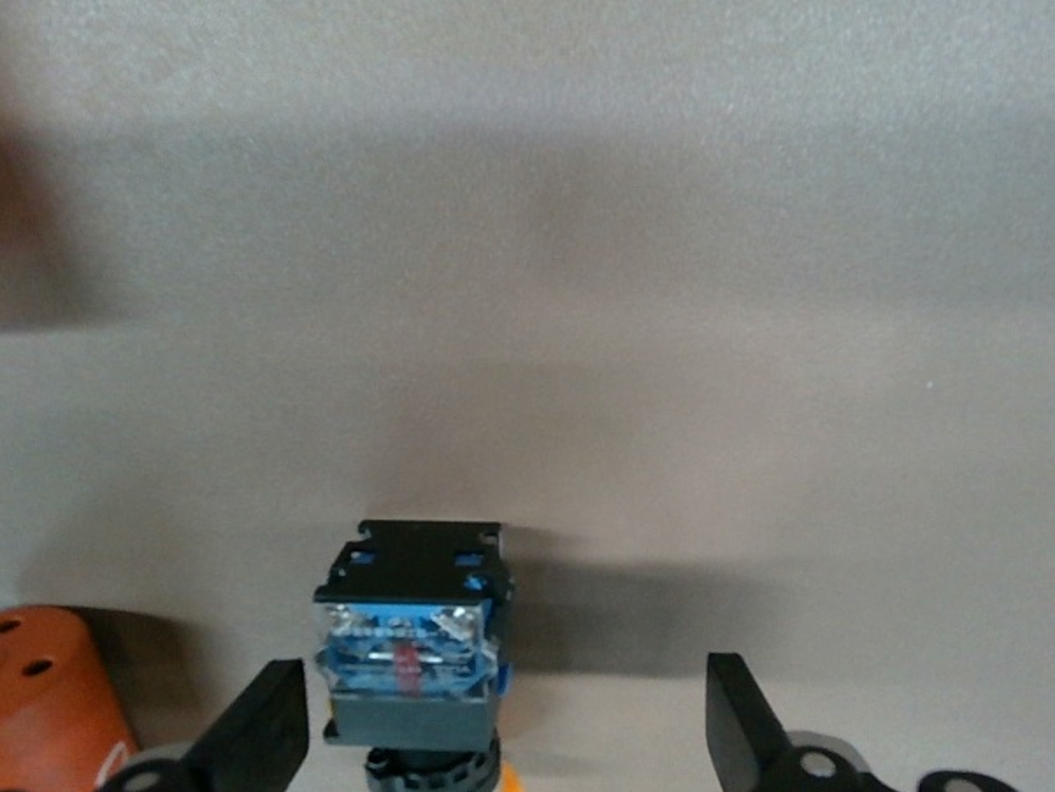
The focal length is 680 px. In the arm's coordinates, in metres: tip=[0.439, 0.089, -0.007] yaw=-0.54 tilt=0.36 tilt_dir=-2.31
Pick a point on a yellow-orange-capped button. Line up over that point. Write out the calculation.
Yellow-orange-capped button: at (413, 638)
Going straight down, the gripper lands at: (512, 660)
Offset right in the image ≈ -0.015 m
Offset up in the image ≈ 0.032 m
Image right, in the arm's axes = (cos(yaw), sin(yaw)) = (cos(-0.54), sin(-0.54)) = (0.858, -0.514)
Image up, in the arm's axes = (-sin(yaw), cos(yaw)) = (0.514, 0.858)
Move = offset right * image right + offset up * image up = -0.015 * (0.858, -0.514) + 0.032 * (0.514, 0.858) = (0.004, 0.035) m
Goal = tip + move = (0.439, 0.089) + (0.004, 0.035) = (0.443, 0.124) m
Length of the move = sqrt(0.004^2 + 0.035^2) = 0.035 m
Lined up before moving (within 0.02 m)? 0.035 >= 0.02, so no
